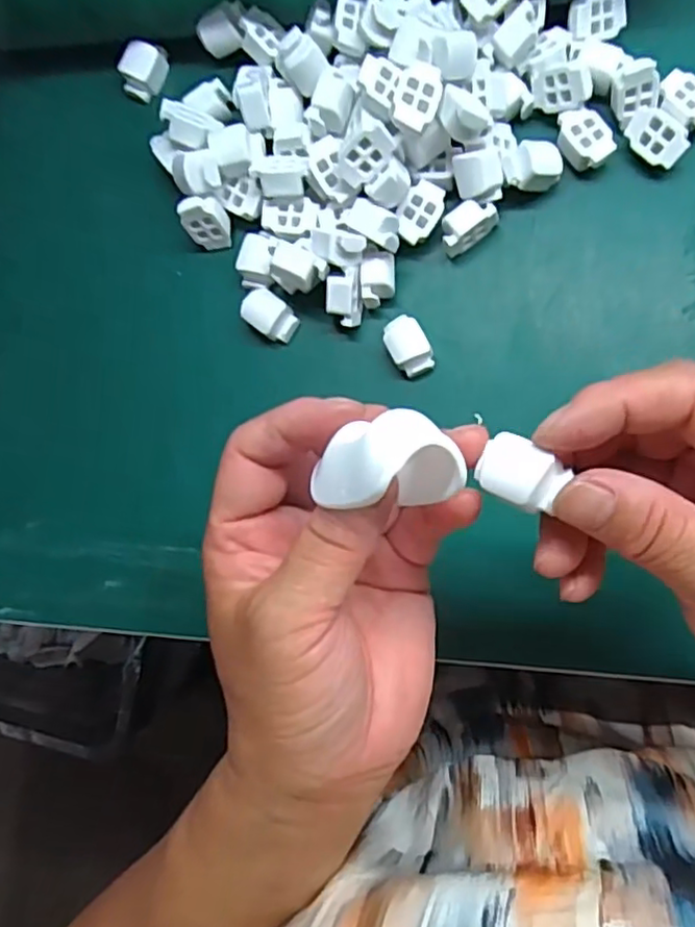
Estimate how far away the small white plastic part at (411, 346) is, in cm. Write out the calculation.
Opposite edges: (393, 319), (423, 375)
Physical size ≈ 2.9 cm
Size in pixels = √((423 - 393)² + (375 - 319)²) = 64 px
Focal length ≈ 670 px
Distance = focal length × physical size / size in pixels = 670 × 2.9 / 64 = 30.4 cm
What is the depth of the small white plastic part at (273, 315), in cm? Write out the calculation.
Opposite edges: (244, 297), (293, 335)
Physical size ≈ 3.0 cm
Size in pixels = √((293 - 244)² + (335 - 297)²) = 62 px
Distance = focal length × physical size / size in pixels = 670 × 3.0 / 62 = 32.4 cm
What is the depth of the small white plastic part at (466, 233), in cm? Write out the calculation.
Opposite edges: (443, 246), (495, 206)
Physical size ≈ 3.0 cm
Size in pixels = √((495 - 443)² + (246 - 206)²) = 66 px
Distance = focal length × physical size / size in pixels = 670 × 3.0 / 66 = 30.5 cm
